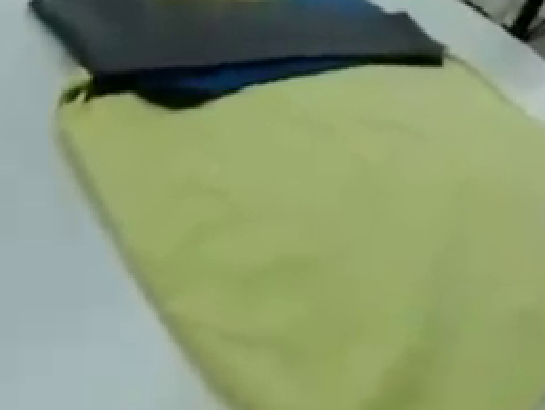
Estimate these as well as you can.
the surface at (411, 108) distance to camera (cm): 29.4
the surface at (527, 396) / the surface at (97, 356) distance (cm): 16.7
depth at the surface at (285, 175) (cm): 20.9
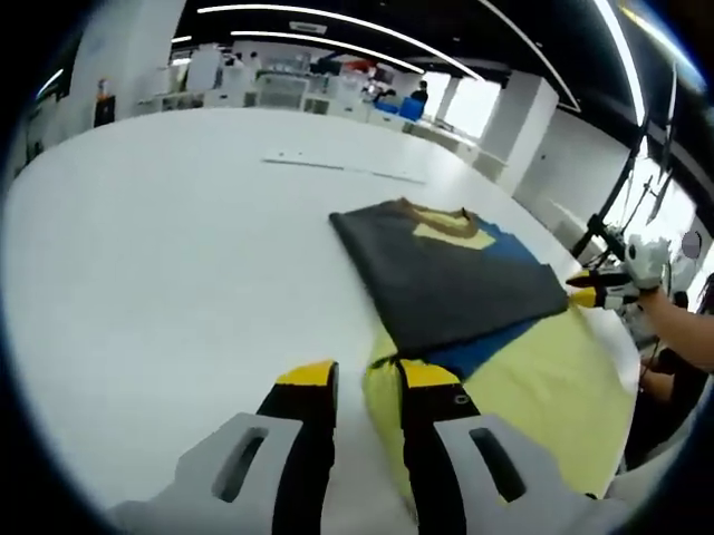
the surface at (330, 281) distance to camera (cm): 17.6
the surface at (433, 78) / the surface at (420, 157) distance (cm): 655.9
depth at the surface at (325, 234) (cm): 21.6
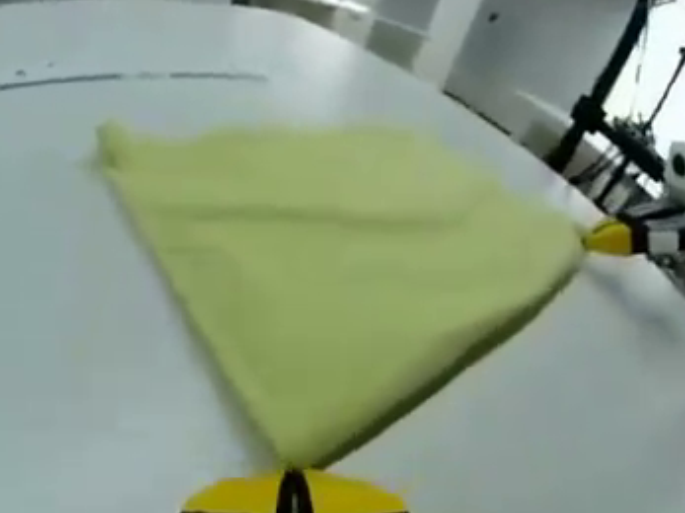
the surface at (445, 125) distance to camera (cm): 55.2
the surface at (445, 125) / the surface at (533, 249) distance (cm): 29.0
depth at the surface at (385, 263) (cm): 22.7
